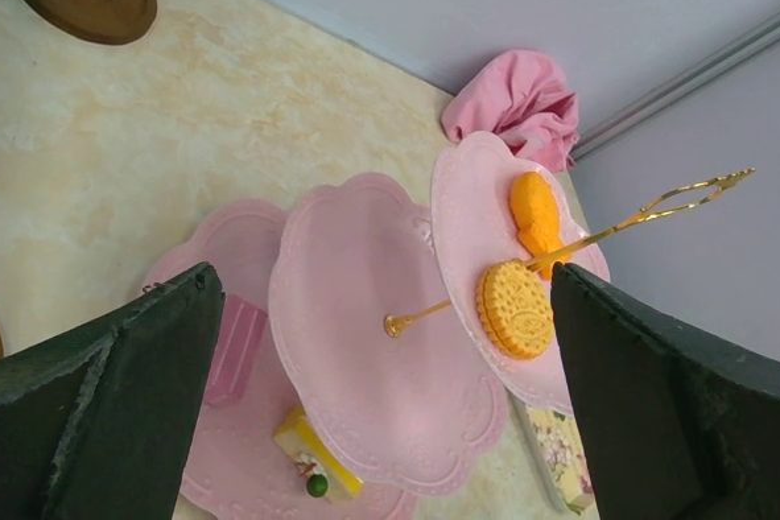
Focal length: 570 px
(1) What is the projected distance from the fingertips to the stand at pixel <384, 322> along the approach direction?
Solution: 94 mm
